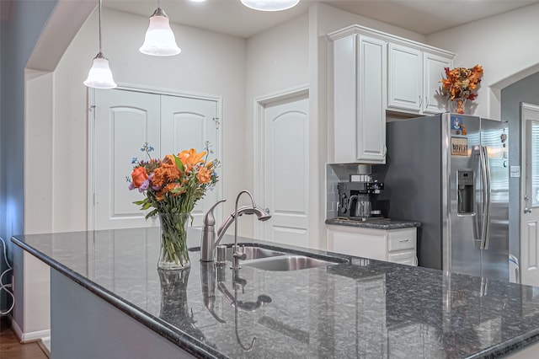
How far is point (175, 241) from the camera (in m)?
1.743
